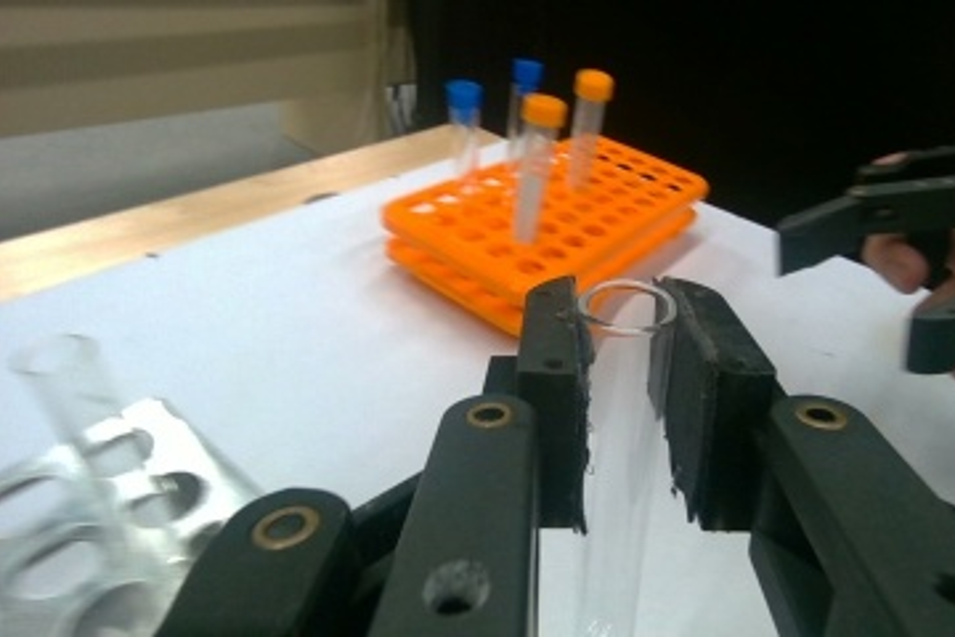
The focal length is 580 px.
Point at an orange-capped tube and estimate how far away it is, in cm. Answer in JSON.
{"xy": [545, 110], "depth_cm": 29.9}
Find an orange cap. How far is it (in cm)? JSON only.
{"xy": [592, 80], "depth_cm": 35.8}
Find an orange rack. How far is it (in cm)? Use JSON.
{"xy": [608, 221], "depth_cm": 39.3}
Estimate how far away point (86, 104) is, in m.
1.27
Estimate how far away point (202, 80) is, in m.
1.44
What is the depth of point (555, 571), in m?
0.23
